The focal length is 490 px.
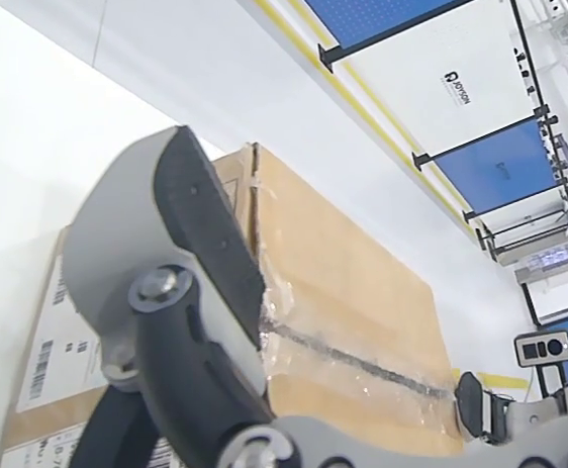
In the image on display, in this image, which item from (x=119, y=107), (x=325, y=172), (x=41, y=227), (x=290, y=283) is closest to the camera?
(x=290, y=283)

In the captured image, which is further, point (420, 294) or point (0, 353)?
point (420, 294)

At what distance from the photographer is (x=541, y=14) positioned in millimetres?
7438

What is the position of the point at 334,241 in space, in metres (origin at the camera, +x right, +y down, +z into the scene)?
(0.036, 0.006, 0.375)

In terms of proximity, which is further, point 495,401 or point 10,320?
point 495,401

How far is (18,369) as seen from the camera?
349 millimetres

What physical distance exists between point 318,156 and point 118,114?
192.7 cm

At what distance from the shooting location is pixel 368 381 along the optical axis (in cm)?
35.5

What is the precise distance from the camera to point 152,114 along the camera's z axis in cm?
50.5

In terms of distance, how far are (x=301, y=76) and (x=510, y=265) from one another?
16.351 feet

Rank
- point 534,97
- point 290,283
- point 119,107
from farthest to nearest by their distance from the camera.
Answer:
point 534,97
point 119,107
point 290,283

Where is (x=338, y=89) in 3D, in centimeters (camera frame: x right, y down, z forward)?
(29.0, -84.3, 283.0)

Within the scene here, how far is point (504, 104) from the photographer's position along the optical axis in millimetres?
3222

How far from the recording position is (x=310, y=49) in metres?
2.64

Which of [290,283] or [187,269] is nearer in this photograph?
[187,269]

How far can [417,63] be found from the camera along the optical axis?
283.1 centimetres

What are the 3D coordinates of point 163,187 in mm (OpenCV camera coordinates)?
(-21, -9, 95)

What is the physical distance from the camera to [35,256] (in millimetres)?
381

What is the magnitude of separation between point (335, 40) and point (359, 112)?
1.755 ft

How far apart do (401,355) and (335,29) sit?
2.48 m

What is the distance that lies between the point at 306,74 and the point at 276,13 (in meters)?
0.34

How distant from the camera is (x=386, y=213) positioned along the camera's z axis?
2.97 meters

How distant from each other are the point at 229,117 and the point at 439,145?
7.703ft
